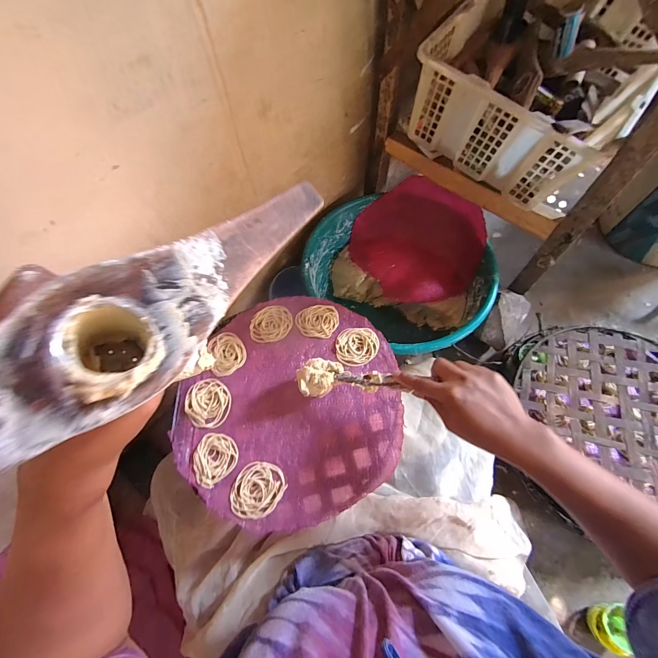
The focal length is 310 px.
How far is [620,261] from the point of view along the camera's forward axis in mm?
890

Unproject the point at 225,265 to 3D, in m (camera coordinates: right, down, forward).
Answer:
(-0.061, -0.037, 0.181)

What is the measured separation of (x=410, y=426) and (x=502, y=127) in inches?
22.04

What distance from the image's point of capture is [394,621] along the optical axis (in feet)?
0.827

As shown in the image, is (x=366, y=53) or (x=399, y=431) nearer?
(x=399, y=431)

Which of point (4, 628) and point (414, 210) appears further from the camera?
point (414, 210)

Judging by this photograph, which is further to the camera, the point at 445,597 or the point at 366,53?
the point at 366,53

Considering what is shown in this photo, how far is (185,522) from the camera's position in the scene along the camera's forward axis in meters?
0.526

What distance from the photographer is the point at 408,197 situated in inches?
31.04

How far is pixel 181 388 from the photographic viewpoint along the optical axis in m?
0.509

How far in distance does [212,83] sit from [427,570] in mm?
660

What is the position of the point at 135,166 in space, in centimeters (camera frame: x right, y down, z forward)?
(-25.8, -21.6, 41.2)

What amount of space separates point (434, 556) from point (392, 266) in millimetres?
602

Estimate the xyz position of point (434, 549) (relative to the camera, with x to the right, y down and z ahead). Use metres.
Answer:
(0.155, 0.323, 0.452)

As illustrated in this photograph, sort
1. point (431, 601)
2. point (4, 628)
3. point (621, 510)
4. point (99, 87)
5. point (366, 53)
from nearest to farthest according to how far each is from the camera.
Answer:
point (4, 628)
point (431, 601)
point (621, 510)
point (99, 87)
point (366, 53)

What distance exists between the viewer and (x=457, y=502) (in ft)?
1.608

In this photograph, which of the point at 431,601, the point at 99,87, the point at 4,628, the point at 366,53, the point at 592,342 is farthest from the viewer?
the point at 592,342

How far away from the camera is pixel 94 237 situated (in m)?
0.417

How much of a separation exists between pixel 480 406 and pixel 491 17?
814 mm

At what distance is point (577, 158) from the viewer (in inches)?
20.11

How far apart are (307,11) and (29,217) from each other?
487 millimetres

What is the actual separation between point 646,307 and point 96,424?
1.174 m

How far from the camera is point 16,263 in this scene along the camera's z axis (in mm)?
362
